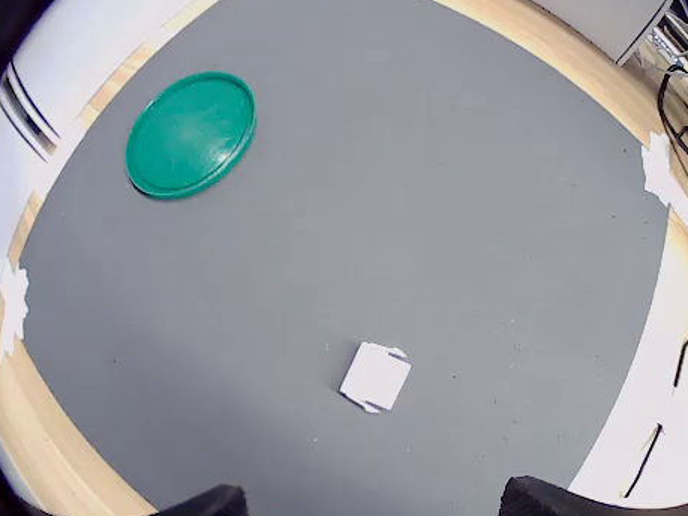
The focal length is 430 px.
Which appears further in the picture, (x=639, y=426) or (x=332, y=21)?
(x=332, y=21)

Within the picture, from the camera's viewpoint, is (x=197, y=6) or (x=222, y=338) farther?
(x=197, y=6)

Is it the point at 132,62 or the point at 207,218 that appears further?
the point at 132,62

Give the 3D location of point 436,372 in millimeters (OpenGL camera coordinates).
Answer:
(43, -53, -189)

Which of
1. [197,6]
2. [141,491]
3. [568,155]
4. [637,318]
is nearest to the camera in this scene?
[141,491]

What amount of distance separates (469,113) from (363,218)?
0.09m

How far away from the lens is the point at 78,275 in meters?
0.20

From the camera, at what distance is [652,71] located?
26.3 centimetres

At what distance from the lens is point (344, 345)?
0.19 metres

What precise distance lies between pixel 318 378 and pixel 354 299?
4.1 centimetres

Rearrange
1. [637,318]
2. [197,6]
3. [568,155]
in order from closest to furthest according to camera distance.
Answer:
[637,318] < [568,155] < [197,6]

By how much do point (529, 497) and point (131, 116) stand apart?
0.28 m

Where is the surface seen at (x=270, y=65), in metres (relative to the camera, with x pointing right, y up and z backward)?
(-0.048, 0.120, -0.232)

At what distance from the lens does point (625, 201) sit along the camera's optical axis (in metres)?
0.21

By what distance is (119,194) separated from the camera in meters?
0.21

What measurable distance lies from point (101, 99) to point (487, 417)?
0.33 meters

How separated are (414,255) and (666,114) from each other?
0.31 meters

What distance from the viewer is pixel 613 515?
0.04m

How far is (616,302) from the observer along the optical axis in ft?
0.65

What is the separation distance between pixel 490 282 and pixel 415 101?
110 mm

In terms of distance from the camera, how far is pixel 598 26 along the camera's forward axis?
0.756 ft

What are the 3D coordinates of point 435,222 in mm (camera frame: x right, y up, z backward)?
(45, 17, -207)

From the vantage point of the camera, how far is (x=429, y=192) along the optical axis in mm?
211
